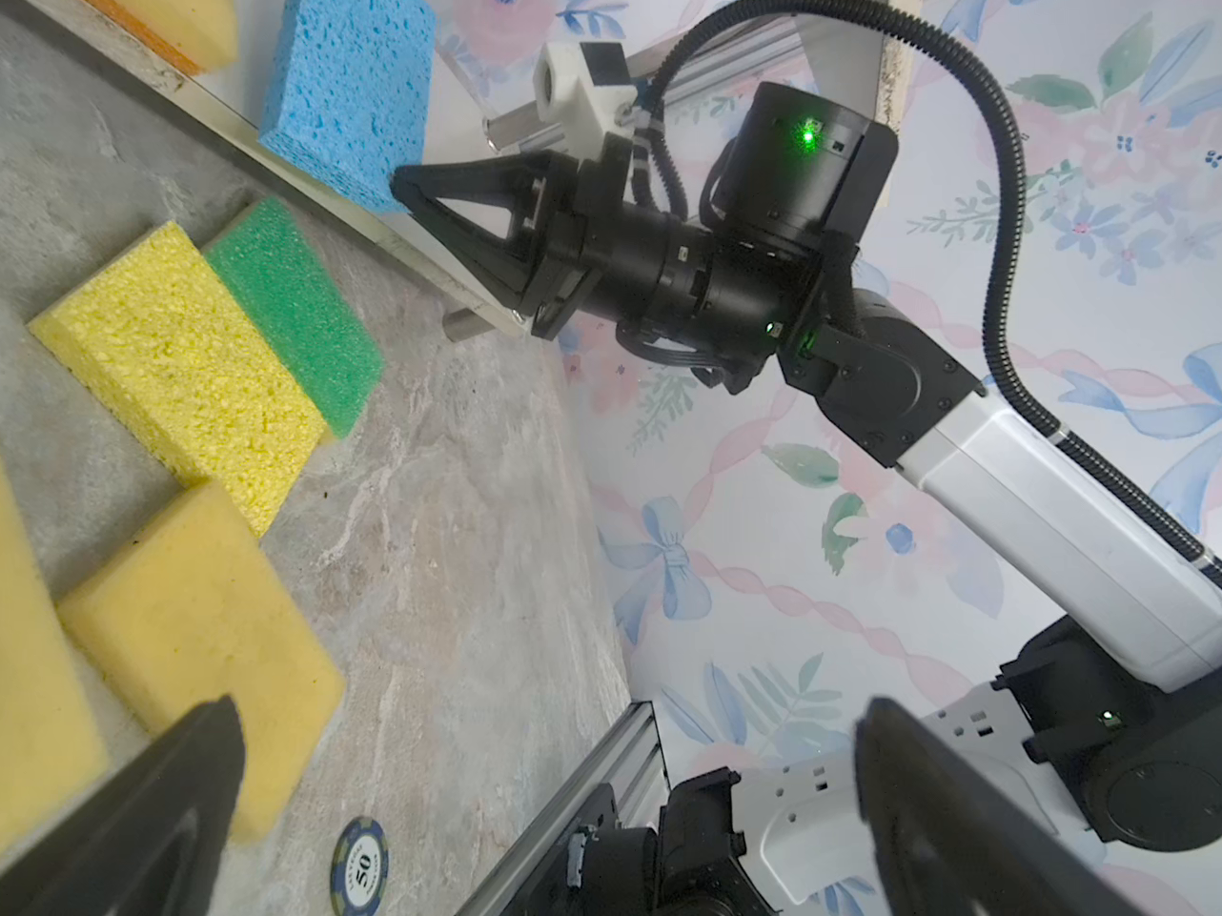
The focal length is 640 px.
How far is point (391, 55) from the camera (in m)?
0.318
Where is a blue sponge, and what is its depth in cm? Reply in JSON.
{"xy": [355, 48], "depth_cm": 29.8}
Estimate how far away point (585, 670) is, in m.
0.639
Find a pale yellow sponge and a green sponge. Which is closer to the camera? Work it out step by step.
Pale yellow sponge: at (152, 334), depth ≈ 26.9 cm
Green sponge: at (278, 282), depth ≈ 34.4 cm
Compare the depths: 26.9 < 34.4
Closer to the camera: pale yellow sponge
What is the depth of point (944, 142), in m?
0.775
